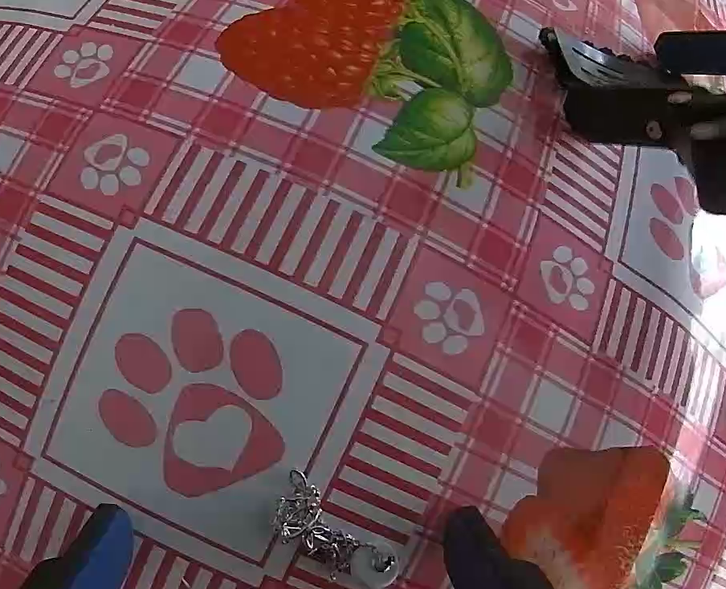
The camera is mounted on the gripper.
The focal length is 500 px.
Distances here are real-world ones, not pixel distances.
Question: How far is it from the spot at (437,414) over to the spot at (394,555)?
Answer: 33 millimetres

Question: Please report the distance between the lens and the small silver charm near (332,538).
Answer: 97 millimetres

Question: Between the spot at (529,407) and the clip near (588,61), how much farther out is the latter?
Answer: 21 millimetres

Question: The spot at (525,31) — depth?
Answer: 140 millimetres

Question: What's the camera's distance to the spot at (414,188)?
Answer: 118 millimetres

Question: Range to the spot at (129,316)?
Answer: 99 millimetres

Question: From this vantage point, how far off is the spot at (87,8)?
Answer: 113 millimetres

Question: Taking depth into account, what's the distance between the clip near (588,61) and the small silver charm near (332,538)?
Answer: 154 millimetres

